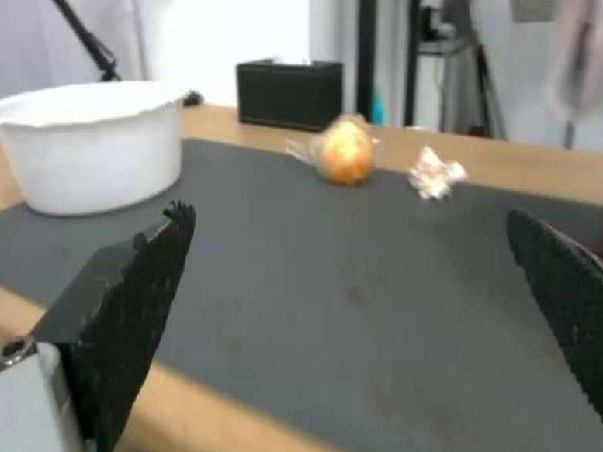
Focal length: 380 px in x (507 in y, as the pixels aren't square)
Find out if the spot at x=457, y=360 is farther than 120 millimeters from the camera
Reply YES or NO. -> YES.
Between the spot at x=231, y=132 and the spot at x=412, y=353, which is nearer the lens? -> spot at x=412, y=353
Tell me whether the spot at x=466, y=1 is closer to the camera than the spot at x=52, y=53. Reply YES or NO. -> NO.
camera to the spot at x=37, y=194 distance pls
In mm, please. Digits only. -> 457
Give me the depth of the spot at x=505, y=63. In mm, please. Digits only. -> 2555
